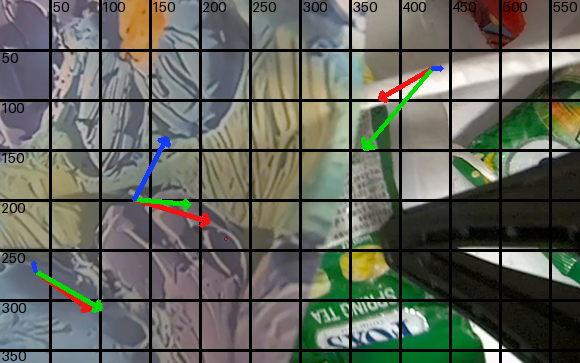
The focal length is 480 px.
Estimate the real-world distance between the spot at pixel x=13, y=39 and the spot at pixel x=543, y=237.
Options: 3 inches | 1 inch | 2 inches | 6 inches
6 inches
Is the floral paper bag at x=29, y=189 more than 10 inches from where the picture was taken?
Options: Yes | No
No
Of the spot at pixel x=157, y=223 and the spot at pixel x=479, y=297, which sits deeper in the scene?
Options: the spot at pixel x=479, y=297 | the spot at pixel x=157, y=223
the spot at pixel x=479, y=297
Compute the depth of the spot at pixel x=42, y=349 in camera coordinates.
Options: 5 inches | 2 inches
5 inches
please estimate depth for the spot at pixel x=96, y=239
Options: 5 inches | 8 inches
5 inches
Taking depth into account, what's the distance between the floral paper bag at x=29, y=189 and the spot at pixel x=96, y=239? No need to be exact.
1 inch
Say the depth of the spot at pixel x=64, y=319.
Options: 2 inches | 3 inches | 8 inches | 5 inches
5 inches
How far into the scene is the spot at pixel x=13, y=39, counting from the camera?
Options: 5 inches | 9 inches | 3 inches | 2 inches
5 inches
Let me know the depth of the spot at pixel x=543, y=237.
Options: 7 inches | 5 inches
5 inches
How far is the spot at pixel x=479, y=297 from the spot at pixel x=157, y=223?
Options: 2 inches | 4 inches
4 inches
